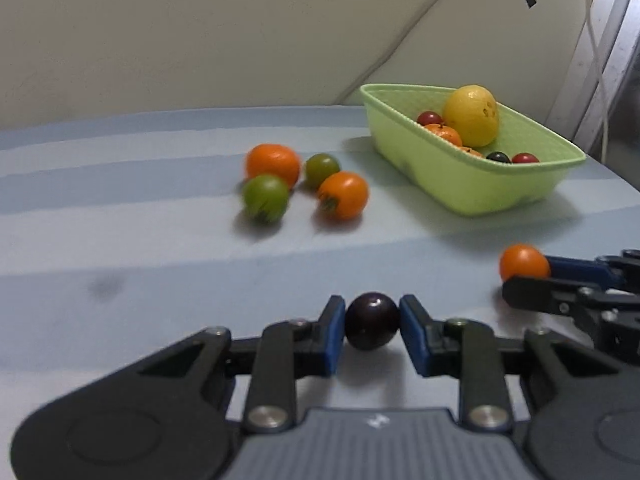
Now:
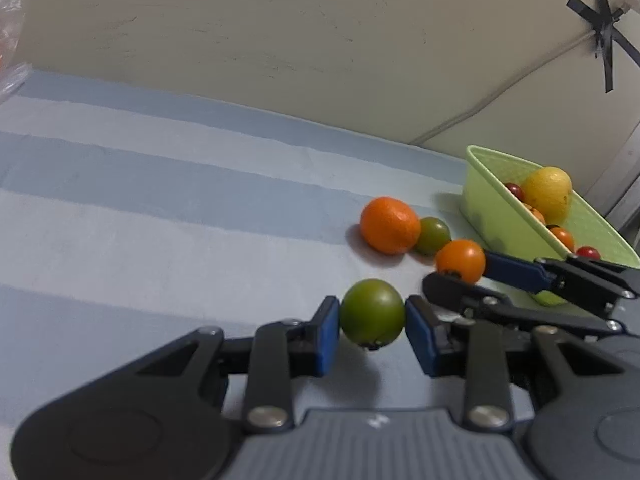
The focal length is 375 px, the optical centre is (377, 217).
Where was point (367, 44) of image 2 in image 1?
[256, 25]
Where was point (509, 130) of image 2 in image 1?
[433, 67]
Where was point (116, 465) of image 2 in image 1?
on the gripper
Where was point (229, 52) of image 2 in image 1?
[138, 68]
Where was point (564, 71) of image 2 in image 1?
out of view
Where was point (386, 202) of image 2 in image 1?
[263, 148]
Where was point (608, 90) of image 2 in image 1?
[531, 3]
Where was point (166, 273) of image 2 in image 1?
[78, 244]
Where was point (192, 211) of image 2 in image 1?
[104, 197]
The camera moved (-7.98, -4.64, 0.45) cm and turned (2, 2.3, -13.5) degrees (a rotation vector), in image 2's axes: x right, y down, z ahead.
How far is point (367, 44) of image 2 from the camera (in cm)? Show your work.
In image 1: (256, 25)
Lens distortion: too large to triangulate
Estimated depth ≈ 33.6 cm
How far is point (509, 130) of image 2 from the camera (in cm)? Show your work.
In image 1: (433, 67)
Lens distortion: too large to triangulate
Estimated depth ≈ 47.8 cm
